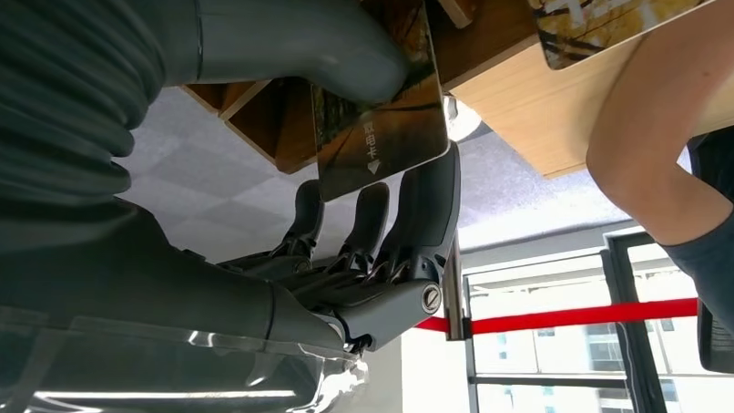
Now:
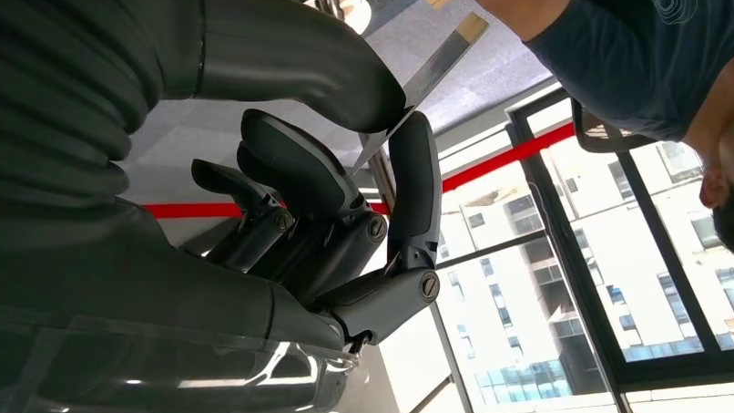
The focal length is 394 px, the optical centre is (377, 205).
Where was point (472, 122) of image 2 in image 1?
[563, 237]
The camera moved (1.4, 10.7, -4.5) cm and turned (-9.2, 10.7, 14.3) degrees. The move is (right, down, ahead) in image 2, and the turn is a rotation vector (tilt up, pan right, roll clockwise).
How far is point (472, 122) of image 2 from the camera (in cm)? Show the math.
In image 1: (563, 237)
Lens distortion: small
With the camera's turn undone = (563, 237) rotated by (9.2, -10.7, -14.3) degrees = (475, 139)
Parallax in y = 139 - 122 = 17 px
Pixels from centre = 139 - 205 = -66 px
Depth = (focal length * move down - pixels from centre * move ahead) / parallax = (394 * 10.7 - (-66) * (-4.5)) / 17 = (4215.8 - 297) / 17 = 3918.8 / 17 = 230.5 cm
